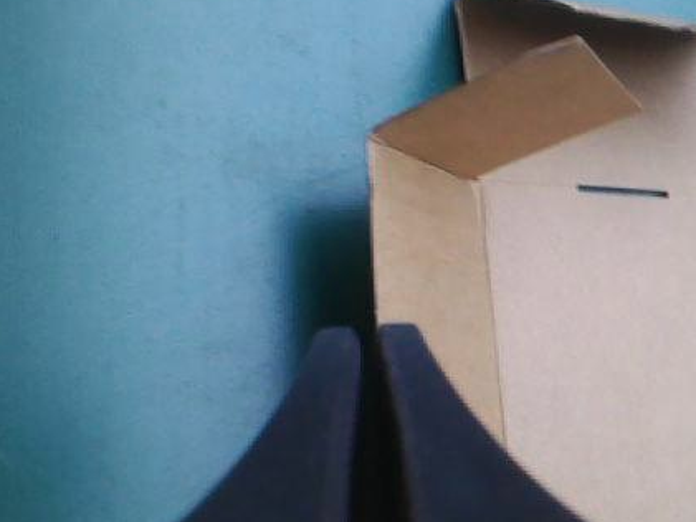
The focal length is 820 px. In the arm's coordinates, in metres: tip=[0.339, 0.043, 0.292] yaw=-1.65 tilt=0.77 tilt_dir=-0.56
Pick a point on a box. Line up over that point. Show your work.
Box: pixel (668, 337)
Spot straight below the gripper: (126, 420)
Error right in the picture ≈ 0.267 m
Error up in the picture ≈ 0.035 m
Picture right, in the arm's axes = (cos(yaw), sin(yaw)) = (cos(-1.65), sin(-1.65)) = (-0.079, -0.997)
Picture up, in the arm's axes = (-sin(yaw), cos(yaw)) = (0.997, -0.079)
Move = error right · picture right + error up · picture up = 0.267 · (-0.079, -0.997) + 0.035 · (0.997, -0.079) = (0.014, -0.269) m
New position = tip + move = (0.339, 0.043) + (0.014, -0.269) = (0.353, -0.226) m
Length of the move = √(0.014² + (-0.269)²) = 0.269 m
Lined up to begin with (within 0.02 m)? 0.269 ≥ 0.02, so no
